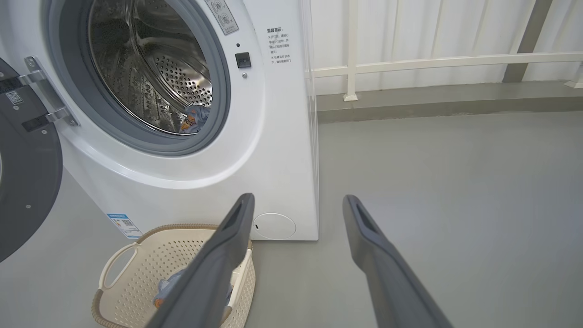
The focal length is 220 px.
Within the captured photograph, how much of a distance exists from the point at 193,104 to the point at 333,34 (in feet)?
2.311

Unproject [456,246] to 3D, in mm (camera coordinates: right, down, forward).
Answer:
(390, 207, 519)

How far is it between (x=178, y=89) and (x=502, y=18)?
4.277ft

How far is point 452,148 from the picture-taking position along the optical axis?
2.660 feet

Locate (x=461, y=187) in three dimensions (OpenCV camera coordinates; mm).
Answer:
(508, 85, 660)

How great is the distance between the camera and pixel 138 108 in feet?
1.981

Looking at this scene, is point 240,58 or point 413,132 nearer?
point 240,58

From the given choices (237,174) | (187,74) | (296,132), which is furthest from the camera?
(187,74)

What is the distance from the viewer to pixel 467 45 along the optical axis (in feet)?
3.159

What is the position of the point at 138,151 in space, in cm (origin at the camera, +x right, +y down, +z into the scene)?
(-33.4, -1.8, 48.1)

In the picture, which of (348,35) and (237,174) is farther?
(348,35)

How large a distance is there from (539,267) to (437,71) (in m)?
0.921

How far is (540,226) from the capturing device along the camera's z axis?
1.707 ft

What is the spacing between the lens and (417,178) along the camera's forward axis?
717 millimetres

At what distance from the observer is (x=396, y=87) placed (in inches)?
44.82

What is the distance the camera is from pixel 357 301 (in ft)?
1.496

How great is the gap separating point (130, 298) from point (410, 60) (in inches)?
50.78

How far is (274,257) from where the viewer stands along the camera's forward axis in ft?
1.859

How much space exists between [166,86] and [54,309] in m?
0.661

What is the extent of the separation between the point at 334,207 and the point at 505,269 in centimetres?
40.5

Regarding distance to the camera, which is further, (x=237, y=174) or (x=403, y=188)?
(x=403, y=188)

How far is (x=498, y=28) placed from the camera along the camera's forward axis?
912 mm

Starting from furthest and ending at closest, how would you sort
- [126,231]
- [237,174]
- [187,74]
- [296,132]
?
1. [187,74]
2. [126,231]
3. [237,174]
4. [296,132]
